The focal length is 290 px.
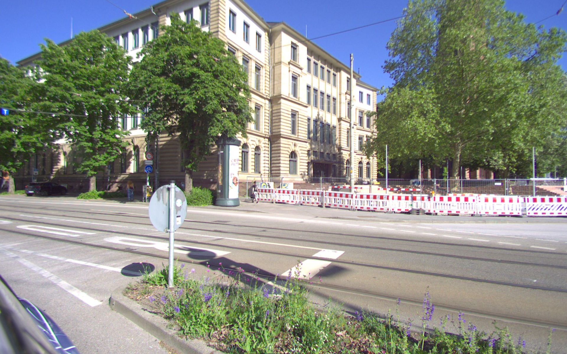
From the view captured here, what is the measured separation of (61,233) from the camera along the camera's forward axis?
864 cm

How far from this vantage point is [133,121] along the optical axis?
110ft

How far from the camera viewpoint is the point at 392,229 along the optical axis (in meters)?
10.00

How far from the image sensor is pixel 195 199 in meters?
19.8

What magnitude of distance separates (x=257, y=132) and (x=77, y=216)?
22148mm

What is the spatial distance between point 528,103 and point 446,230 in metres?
22.2

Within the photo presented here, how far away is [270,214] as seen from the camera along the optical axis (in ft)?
52.0

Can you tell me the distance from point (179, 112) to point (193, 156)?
2.97m

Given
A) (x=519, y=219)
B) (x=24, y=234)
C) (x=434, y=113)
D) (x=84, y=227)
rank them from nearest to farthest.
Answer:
1. (x=24, y=234)
2. (x=84, y=227)
3. (x=519, y=219)
4. (x=434, y=113)

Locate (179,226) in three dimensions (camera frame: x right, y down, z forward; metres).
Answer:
(-3.43, 1.70, 10.17)

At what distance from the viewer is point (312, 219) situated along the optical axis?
13101 millimetres

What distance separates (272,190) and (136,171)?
1864 cm

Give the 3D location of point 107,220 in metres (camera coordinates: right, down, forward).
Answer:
(-6.93, 1.75, 11.91)

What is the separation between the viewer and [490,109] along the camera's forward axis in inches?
1038

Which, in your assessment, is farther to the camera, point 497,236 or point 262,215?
point 262,215

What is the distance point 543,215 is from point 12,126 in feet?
155

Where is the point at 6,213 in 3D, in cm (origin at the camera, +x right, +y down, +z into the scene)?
(-1363, 181, 1472)

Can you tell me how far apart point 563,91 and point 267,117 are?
2891 cm

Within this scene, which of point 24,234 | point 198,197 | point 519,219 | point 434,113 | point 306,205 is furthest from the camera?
point 434,113

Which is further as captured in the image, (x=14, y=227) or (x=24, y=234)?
(x=14, y=227)

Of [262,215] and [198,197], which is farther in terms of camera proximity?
[198,197]

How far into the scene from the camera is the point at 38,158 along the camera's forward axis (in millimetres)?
42603

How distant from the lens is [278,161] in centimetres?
3403
